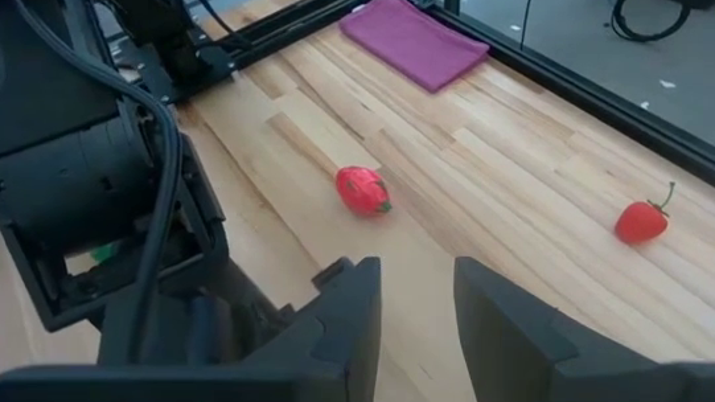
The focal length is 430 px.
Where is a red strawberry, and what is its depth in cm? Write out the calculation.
Pixel: (642, 221)
Endpoints: (641, 201), (659, 234)
Apparent span = √((659 - 641)² + (234 - 201)²) = 38 px
True span ≈ 3.5 cm
Distance = focal length × true span / apparent span = 430 × 3.5 / 38 = 39.6 cm
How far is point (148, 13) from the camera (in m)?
0.520
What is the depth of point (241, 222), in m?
0.497
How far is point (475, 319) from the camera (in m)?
0.088
